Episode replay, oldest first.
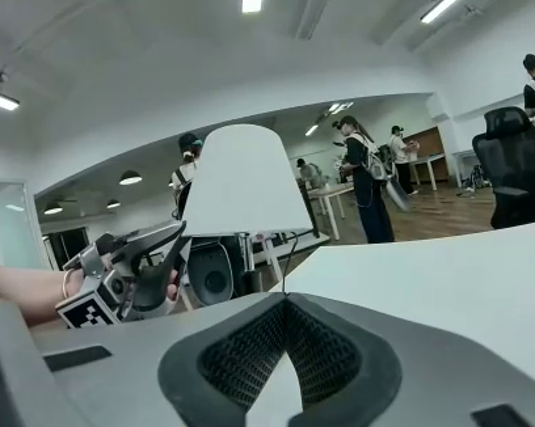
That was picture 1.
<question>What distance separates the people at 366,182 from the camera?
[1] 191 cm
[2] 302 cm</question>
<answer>1</answer>
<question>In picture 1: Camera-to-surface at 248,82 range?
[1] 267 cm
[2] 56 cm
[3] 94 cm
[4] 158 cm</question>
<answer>1</answer>
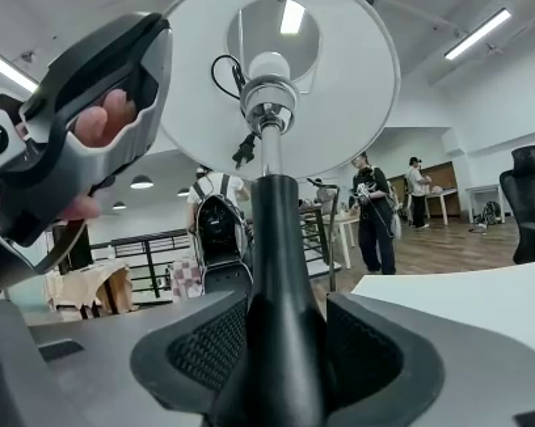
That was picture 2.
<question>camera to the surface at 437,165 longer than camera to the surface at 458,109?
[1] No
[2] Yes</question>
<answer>2</answer>
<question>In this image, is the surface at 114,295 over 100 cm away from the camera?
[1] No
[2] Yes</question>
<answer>2</answer>
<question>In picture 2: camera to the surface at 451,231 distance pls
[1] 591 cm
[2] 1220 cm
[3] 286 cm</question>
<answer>3</answer>
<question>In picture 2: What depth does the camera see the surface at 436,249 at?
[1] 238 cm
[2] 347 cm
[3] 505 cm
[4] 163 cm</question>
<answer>1</answer>
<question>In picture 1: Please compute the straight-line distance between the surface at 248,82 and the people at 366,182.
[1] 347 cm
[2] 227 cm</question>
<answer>2</answer>
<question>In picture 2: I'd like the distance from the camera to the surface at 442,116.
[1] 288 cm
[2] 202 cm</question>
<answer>1</answer>
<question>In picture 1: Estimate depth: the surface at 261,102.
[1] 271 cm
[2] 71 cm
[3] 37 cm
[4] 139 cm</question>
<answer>1</answer>
